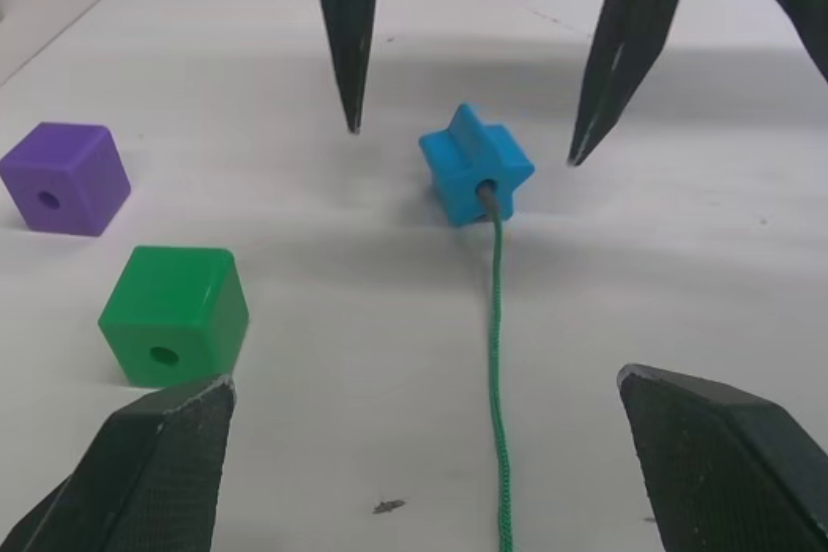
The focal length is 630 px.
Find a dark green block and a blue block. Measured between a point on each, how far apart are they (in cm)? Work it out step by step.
Dark green block: at (175, 316), depth ≈ 15.8 cm
Blue block: at (478, 164), depth ≈ 20.2 cm
Gap in the image plane ≈ 9.8 cm
Depth gap = 20.2 - 15.8 = 4.4 cm
Straight-line distance = sqrt(gap in the image plane^2 + depth gap^2) = sqrt(9.8^2 + 4.4^2) = 10.7 cm
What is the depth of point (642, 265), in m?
0.201
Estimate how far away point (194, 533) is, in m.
0.083
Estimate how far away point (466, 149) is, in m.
0.210
